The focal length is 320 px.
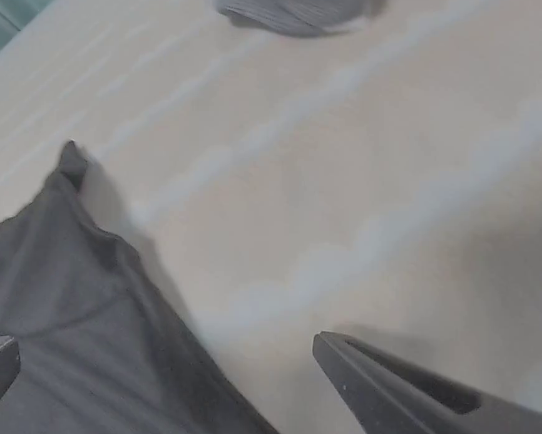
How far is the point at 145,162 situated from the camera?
0.626 ft

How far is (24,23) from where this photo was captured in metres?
0.969

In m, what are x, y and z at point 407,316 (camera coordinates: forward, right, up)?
(0.113, 0.048, -0.034)

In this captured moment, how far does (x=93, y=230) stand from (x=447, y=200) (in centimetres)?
15.4

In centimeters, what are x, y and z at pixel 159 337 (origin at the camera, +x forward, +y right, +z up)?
(12.3, -4.2, -5.0)

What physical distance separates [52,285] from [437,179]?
19.3 cm

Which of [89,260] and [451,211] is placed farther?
[89,260]

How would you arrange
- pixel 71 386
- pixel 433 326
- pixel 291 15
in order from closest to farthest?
1. pixel 433 326
2. pixel 71 386
3. pixel 291 15

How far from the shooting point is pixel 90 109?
0.256m

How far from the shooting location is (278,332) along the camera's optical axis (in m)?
0.124

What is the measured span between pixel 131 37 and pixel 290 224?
29.1 cm

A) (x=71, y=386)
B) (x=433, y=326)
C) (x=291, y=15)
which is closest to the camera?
(x=433, y=326)

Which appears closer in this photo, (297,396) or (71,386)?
(297,396)

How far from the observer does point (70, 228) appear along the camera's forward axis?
0.495ft

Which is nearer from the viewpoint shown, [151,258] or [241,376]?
[241,376]

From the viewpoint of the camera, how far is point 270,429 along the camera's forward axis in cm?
10.5

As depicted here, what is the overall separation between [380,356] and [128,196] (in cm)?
15.9

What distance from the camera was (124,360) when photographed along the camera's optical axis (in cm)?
13.2

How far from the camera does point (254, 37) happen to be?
0.205 m

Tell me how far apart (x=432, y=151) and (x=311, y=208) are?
2.18 inches

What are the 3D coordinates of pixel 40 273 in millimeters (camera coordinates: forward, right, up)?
(153, -128, -37)

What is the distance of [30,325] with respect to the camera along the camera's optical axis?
5.97 inches

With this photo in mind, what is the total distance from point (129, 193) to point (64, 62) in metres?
0.332
